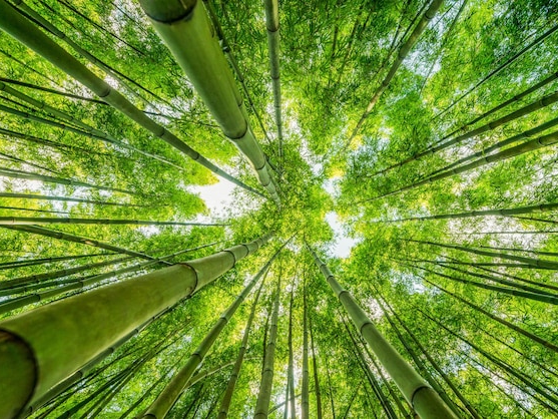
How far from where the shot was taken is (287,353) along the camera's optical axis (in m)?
4.57

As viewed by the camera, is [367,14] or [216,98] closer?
[216,98]

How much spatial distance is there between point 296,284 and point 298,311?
771 millimetres

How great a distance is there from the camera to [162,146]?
209 inches

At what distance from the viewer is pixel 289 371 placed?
277cm

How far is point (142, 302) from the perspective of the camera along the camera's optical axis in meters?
0.81

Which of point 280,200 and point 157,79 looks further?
point 280,200

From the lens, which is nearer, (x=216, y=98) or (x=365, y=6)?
(x=216, y=98)

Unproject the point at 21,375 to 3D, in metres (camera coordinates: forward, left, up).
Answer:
(0.50, 0.47, -0.30)

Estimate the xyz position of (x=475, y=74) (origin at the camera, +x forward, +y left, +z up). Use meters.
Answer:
(3.68, -2.94, 2.02)

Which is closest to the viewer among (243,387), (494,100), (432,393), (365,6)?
(432,393)

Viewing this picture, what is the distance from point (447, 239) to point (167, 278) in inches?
224

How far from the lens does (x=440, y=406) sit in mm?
1050

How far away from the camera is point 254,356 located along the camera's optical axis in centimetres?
425

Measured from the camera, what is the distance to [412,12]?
3.04 meters

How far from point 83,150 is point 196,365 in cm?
422

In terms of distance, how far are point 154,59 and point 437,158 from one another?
456cm

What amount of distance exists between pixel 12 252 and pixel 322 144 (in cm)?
621

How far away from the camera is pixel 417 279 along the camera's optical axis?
214 inches

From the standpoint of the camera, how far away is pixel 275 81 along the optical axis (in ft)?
8.71

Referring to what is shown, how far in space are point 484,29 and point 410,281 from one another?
4.56 metres

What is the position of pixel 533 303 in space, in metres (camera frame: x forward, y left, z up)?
(4.05, -4.24, -1.56)

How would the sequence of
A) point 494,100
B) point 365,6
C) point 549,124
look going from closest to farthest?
point 549,124 < point 365,6 < point 494,100
